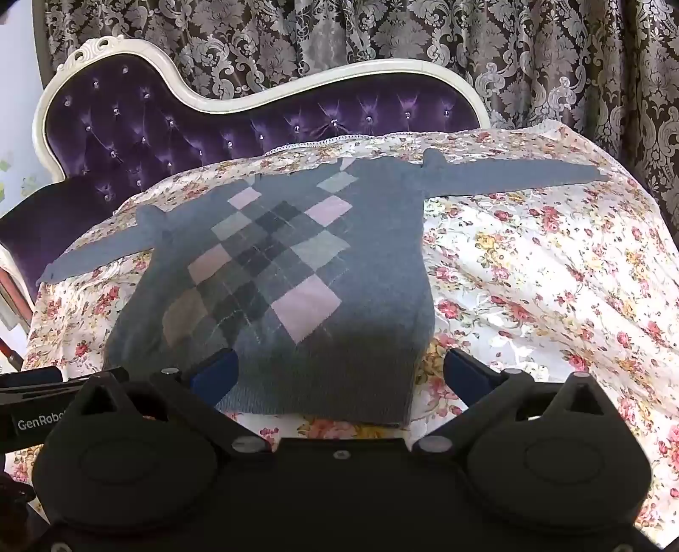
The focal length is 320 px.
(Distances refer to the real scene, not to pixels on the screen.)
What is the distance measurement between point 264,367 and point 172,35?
958mm

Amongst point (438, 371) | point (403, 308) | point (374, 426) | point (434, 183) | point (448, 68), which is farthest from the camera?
point (448, 68)

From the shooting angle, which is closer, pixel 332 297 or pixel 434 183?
pixel 332 297

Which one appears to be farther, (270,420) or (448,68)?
(448,68)

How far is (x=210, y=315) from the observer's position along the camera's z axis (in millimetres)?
286

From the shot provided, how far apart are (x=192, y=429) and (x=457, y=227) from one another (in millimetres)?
373

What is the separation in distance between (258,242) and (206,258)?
71mm

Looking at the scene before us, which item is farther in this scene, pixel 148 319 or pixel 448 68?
pixel 448 68

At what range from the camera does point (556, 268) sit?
32.6 centimetres

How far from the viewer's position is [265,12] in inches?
21.72

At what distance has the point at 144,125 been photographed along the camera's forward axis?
2.213 feet

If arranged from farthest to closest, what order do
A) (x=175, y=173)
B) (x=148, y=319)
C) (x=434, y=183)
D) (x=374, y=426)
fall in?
1. (x=175, y=173)
2. (x=434, y=183)
3. (x=148, y=319)
4. (x=374, y=426)

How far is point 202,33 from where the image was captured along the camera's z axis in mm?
578

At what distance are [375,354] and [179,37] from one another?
979 mm

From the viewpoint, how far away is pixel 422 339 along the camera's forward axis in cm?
23.3

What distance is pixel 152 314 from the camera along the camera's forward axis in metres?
0.305

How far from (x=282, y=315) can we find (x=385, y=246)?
13.8 centimetres

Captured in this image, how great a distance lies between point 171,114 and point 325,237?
0.688m

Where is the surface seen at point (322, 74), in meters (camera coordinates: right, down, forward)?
(-0.054, -0.512, 0.671)

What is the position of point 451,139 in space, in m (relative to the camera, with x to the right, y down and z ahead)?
(0.236, -0.308, 0.619)

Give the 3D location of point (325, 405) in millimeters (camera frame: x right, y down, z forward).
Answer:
(-12, 84, 202)

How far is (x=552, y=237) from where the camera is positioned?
0.347m

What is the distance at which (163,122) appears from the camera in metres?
0.691
